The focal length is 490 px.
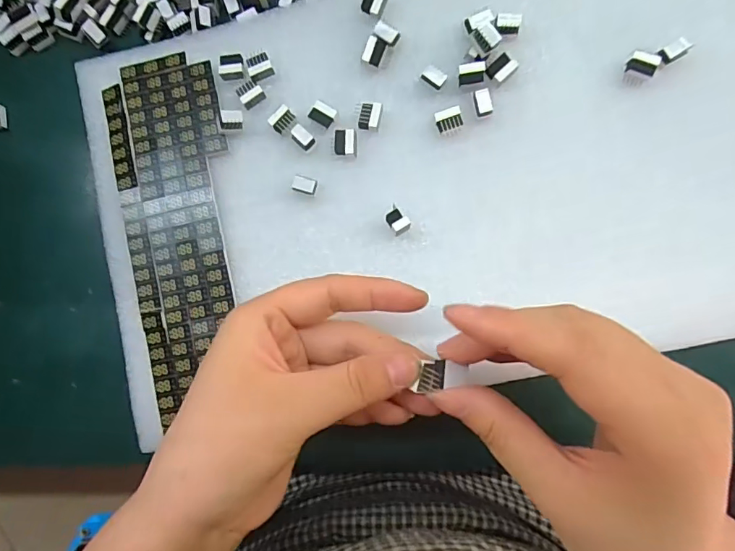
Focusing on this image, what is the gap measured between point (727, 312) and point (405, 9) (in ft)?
0.703

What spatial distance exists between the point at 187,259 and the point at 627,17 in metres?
0.247

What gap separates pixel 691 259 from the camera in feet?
0.826

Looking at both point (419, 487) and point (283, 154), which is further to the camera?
point (419, 487)

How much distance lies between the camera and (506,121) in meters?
0.249

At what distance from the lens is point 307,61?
0.253 meters

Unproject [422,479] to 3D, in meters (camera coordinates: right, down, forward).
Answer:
(0.034, 0.129, 0.315)

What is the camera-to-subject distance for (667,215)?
25.3 centimetres

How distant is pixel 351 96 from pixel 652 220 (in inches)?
6.32

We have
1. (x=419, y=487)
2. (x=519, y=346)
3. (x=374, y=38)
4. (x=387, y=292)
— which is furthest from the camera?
(x=419, y=487)

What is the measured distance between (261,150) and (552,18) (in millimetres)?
157

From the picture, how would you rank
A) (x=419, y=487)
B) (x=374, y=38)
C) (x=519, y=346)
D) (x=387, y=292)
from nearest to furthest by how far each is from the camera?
(x=519, y=346) < (x=387, y=292) < (x=374, y=38) < (x=419, y=487)

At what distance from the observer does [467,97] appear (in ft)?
0.813

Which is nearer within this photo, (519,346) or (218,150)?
(519,346)

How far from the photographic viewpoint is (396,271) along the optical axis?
251 mm

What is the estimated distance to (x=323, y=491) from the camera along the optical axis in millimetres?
322

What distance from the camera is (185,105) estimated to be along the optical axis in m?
0.250

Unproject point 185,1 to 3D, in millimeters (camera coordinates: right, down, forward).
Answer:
(-100, -150, 262)

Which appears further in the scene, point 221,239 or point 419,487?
point 419,487

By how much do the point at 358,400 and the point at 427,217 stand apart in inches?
4.24

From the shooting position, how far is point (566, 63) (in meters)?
0.249

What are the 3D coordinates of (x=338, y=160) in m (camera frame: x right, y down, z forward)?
(-0.016, -0.059, 0.251)

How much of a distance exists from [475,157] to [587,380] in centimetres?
13.5
